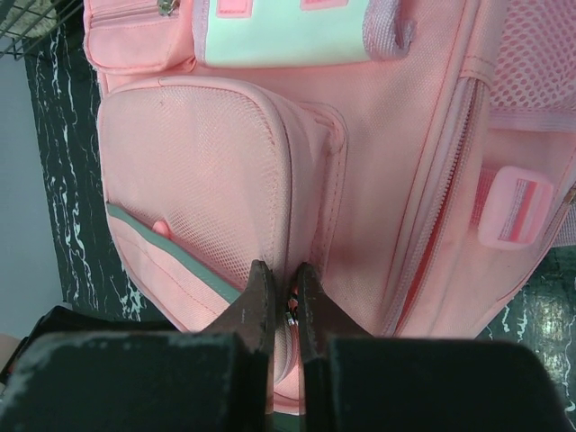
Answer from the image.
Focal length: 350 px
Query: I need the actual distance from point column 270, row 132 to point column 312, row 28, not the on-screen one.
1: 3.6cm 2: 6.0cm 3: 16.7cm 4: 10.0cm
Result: 2
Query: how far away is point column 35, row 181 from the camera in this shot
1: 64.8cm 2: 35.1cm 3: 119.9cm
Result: 1
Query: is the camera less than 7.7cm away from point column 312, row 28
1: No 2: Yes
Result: 1
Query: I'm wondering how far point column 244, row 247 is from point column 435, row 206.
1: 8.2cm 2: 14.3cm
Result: 1
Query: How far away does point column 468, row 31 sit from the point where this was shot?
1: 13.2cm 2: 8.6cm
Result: 1
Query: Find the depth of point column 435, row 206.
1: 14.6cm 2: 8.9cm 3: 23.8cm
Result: 1
